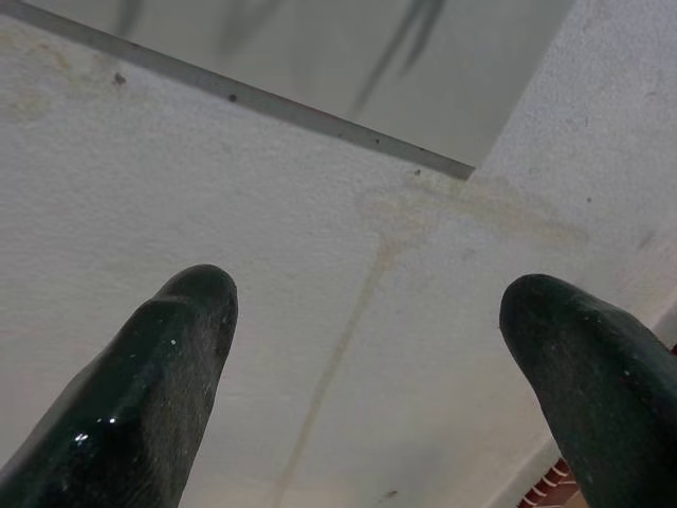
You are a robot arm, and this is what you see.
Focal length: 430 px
depth of the spot at (38,297): 27.0 centimeters.
range the spot at (622,67) to the spot at (366,69): 15.8 centimeters.
Euclidean the spot at (563,186)–the spot at (206,140): 23.7 centimeters.
depth to the spot at (625,257): 34.9 centimeters.
the spot at (206,140) distance from viewpoint: 23.4 centimeters.
spatial distance the spot at (474,170) to the spot at (38,297): 28.9 centimeters.
depth of the spot at (474,170): 27.5 centimeters.
the spot at (366,69) depth (from camera): 22.6 centimeters.
